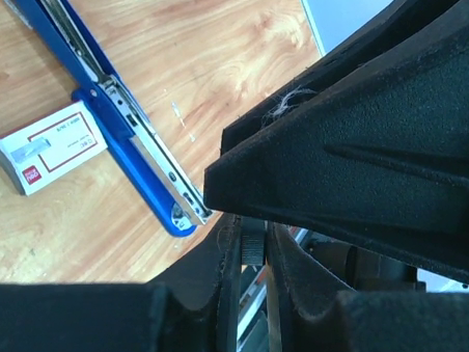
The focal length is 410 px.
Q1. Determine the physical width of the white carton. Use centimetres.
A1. 3.9 centimetres

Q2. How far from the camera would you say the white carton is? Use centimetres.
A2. 26.8 centimetres

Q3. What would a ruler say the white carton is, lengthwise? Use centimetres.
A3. 6.7 centimetres

